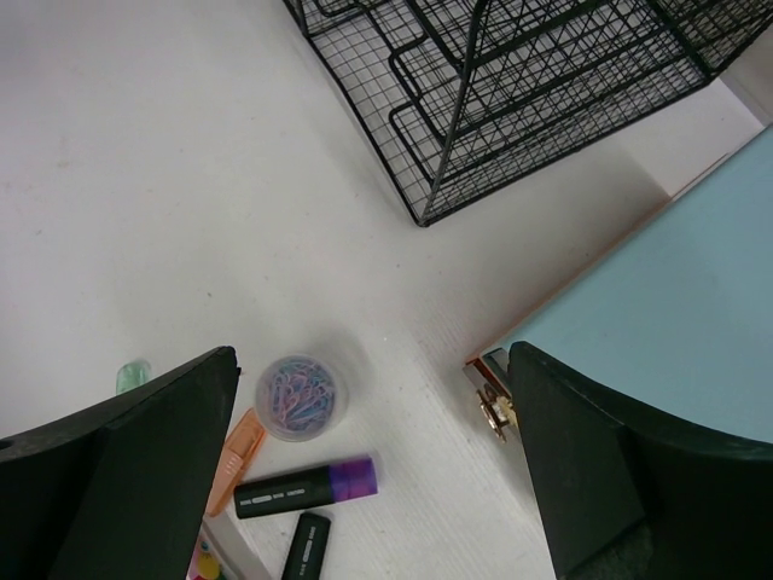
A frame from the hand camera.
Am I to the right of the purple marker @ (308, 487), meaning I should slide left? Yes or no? Yes
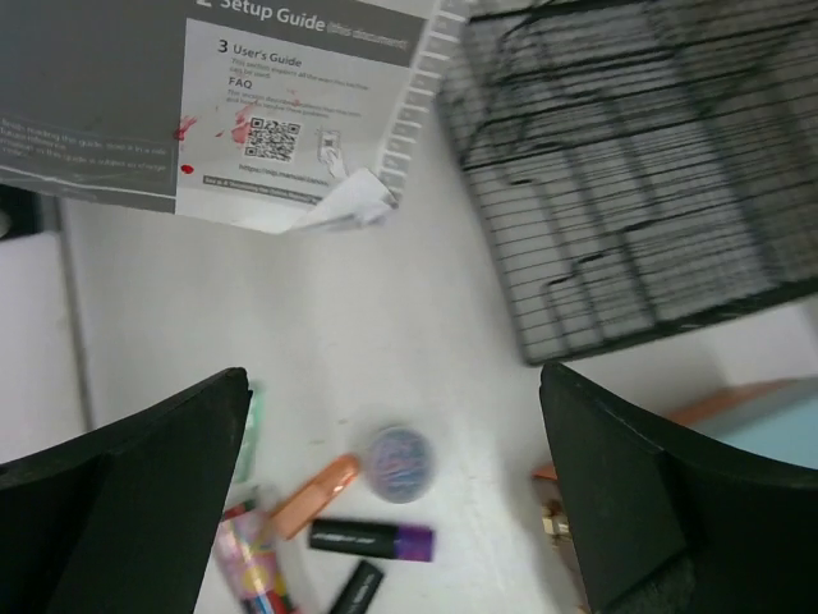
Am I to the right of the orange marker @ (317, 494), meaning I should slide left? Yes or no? Yes
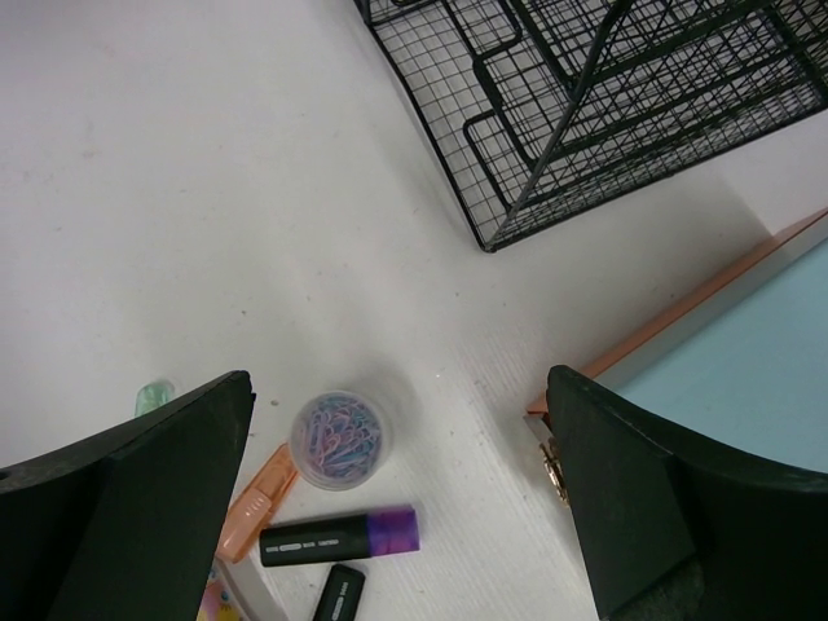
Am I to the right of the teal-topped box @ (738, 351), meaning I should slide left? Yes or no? No
